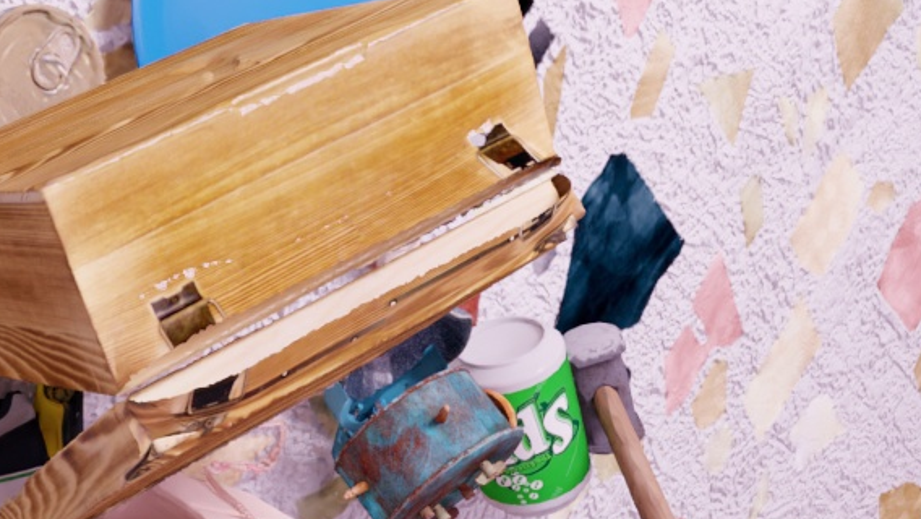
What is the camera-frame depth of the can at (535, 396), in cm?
112.5
